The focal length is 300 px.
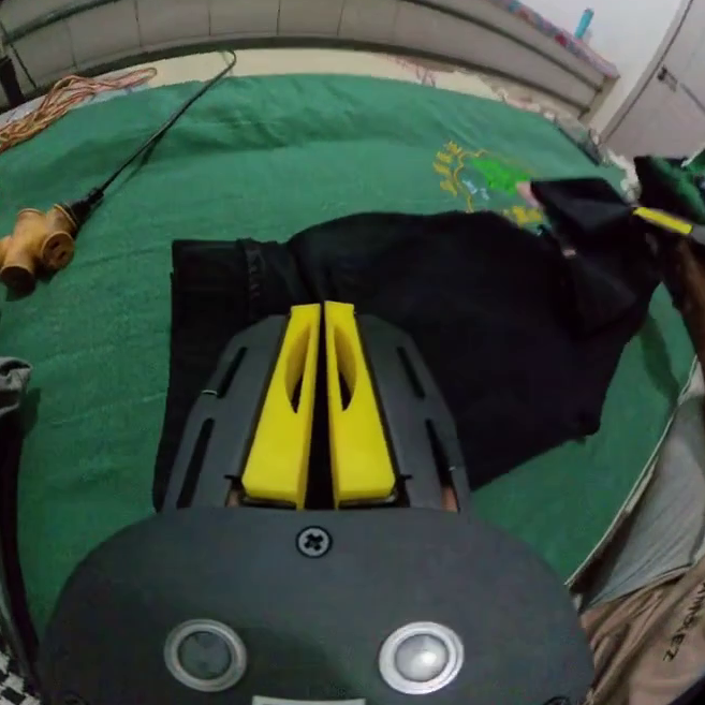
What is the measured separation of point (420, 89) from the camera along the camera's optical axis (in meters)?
0.40

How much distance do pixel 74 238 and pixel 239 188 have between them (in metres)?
0.17

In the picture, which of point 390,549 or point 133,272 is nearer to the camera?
point 390,549

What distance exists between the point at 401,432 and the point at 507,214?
0.37 metres

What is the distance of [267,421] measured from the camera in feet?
0.25

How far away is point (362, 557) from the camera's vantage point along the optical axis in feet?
0.16

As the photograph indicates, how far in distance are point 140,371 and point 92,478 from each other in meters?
0.08

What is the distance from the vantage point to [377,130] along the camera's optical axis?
0.33m

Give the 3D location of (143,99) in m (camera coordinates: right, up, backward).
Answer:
(-0.284, 0.339, -0.252)

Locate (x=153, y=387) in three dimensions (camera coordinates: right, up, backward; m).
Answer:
(-0.130, -0.027, -0.174)

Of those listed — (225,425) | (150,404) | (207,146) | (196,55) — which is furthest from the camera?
(196,55)

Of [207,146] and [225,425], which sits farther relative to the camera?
[207,146]

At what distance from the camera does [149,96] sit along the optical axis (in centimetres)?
25.6

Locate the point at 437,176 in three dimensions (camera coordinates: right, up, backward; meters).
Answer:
(0.108, 0.211, -0.323)

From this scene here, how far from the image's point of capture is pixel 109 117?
0.757 feet

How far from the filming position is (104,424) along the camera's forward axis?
0.16m

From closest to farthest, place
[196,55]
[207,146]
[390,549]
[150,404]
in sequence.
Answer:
[390,549]
[150,404]
[207,146]
[196,55]

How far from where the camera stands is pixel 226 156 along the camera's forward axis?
265 millimetres

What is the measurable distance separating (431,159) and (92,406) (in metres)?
0.44

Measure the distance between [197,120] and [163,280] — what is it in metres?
0.23

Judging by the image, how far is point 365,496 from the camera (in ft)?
0.22

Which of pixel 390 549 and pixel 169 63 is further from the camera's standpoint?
pixel 169 63

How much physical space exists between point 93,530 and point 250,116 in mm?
438
